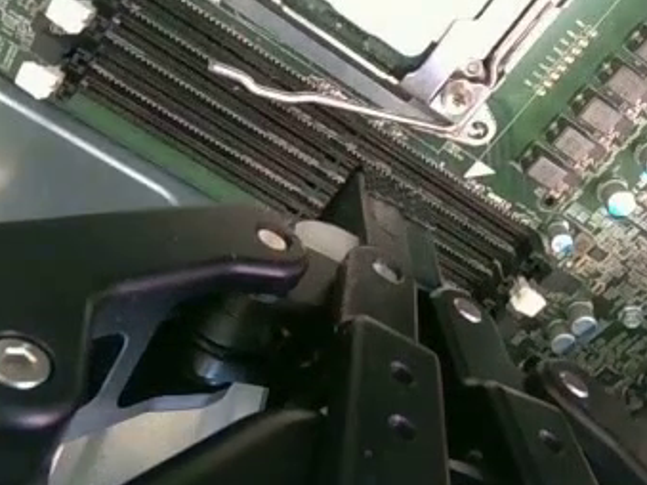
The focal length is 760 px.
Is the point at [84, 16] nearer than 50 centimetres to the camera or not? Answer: yes
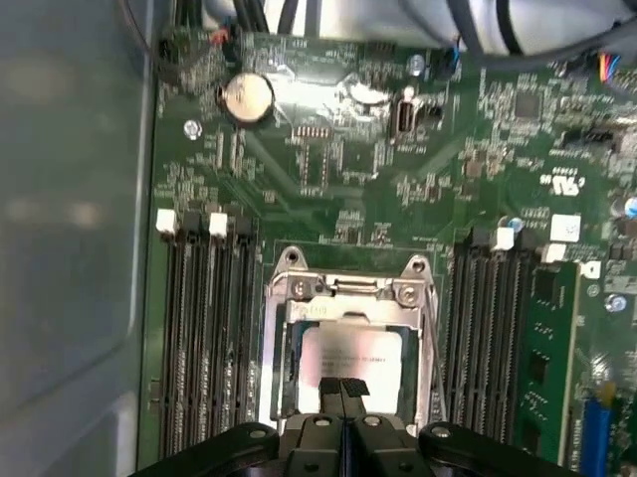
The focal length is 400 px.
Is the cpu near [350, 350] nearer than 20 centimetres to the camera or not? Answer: yes
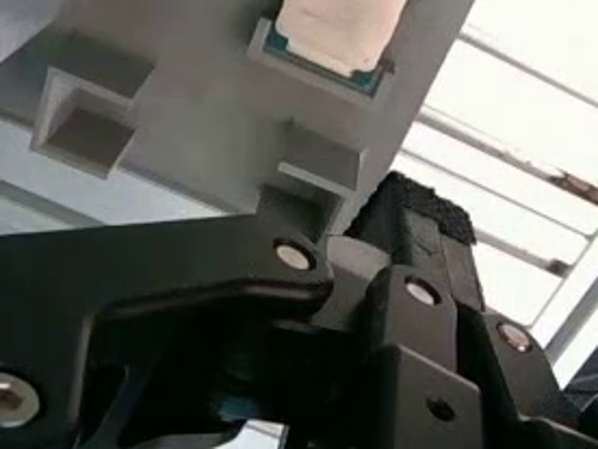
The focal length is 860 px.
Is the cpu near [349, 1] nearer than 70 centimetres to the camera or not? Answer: yes
